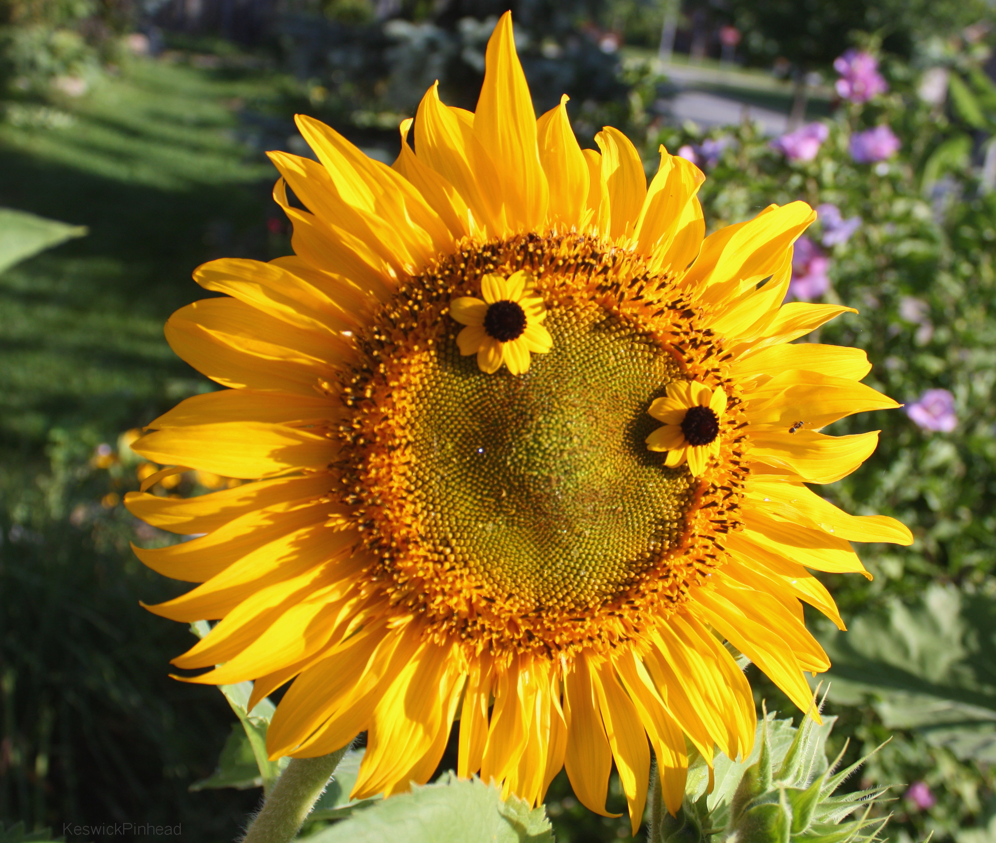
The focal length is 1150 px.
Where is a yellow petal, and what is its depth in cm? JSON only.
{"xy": [511, 132], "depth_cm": 44.6}
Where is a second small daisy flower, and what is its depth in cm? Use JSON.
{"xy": [502, 323], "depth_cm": 42.3}
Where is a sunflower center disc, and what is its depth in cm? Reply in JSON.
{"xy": [549, 464], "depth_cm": 44.0}
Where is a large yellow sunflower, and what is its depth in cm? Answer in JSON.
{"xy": [510, 456], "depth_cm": 44.1}
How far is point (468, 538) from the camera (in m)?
0.447
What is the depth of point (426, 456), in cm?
44.3
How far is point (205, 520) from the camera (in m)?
0.428
